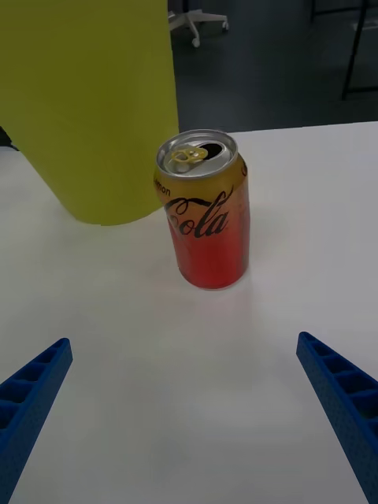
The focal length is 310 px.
The estimated width of the can seen at [202, 187] is 6 cm.
From one end to the other, the can seen at [202, 187] is roughly 12 cm.
Along the camera's viewing axis, the can seen at [202, 187] is 18 cm out.
